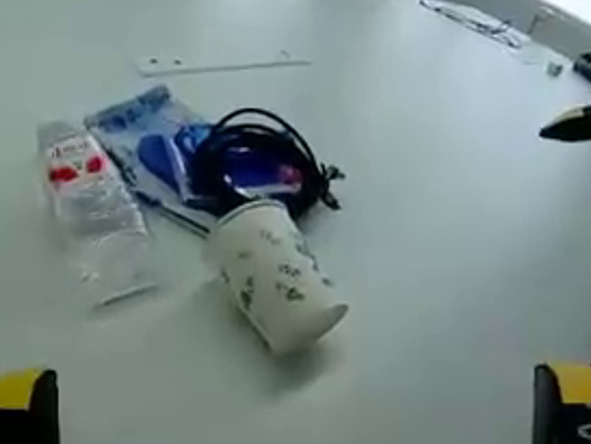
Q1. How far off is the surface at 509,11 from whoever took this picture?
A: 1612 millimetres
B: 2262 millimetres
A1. B

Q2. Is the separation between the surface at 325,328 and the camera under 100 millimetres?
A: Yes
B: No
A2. B

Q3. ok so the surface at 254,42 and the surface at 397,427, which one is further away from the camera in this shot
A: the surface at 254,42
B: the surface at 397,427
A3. A

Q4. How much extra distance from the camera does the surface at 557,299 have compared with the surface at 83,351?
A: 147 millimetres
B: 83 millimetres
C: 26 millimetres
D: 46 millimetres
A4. A

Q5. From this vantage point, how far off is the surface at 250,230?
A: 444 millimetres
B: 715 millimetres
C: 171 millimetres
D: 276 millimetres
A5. D

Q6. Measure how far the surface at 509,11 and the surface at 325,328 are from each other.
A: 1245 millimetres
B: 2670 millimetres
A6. B

